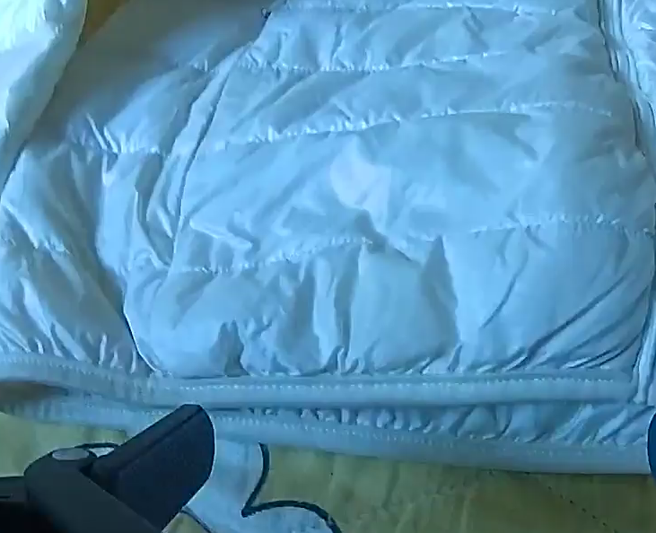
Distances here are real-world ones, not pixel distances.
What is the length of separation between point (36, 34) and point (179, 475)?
0.227m

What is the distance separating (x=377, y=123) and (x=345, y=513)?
13.4cm

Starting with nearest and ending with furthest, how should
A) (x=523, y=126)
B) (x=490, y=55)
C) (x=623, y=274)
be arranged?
1. (x=623, y=274)
2. (x=523, y=126)
3. (x=490, y=55)

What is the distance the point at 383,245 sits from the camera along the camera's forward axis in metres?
0.205

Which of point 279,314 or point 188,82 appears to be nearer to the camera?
point 279,314

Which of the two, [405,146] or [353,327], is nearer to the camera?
[353,327]

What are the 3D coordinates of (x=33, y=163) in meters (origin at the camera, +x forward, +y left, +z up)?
(0.251, 0.120, 0.040)

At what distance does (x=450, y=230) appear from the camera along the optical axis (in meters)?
0.201

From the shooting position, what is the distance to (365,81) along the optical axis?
0.853 ft

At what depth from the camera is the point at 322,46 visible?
287mm

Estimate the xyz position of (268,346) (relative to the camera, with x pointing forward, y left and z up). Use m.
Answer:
(0.197, 0.018, -0.023)

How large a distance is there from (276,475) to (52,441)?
0.272 feet

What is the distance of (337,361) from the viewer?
0.194 meters

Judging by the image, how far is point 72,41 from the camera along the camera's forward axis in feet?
0.872

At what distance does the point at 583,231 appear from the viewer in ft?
0.615

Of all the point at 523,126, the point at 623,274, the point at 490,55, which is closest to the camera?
the point at 623,274

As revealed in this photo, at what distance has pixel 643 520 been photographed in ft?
0.589

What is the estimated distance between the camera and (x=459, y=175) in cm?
21.1

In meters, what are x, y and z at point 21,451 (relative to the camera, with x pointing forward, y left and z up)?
(0.217, 0.112, -0.065)

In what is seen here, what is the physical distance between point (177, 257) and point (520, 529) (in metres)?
0.140

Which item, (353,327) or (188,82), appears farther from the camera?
(188,82)

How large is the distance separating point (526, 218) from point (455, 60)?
0.323ft

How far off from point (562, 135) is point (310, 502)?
0.143m
